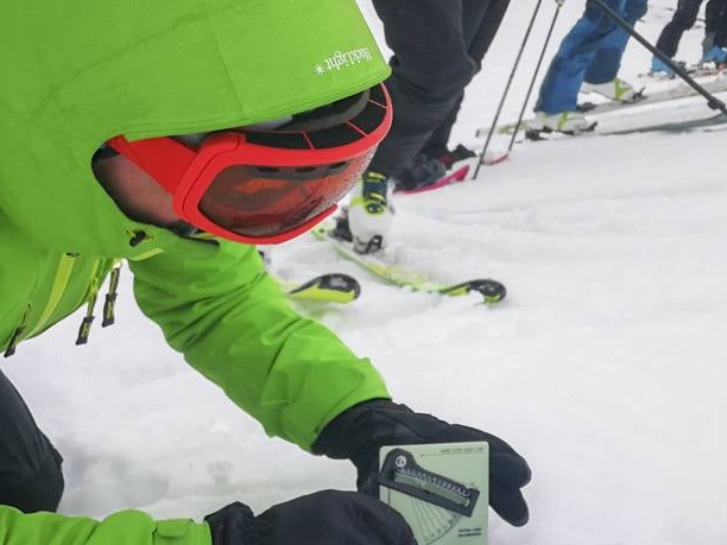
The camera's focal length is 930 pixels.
**Question:** Jaw opening for the black glove near (419, 429)?
a: 0.054 metres b: 0.115 metres
**Answer:** b

**Question:** Please report the distance between the lens and the black glove near (419, 429).
a: 4.139 metres b: 7.962 metres c: 2.152 metres d: 1.119 metres
**Answer:** d

**Question:** From the camera's point of view, which is nearer: the ski near (688, 92) or the green sleeve near (252, 336)?
a: the green sleeve b: the ski
**Answer:** a

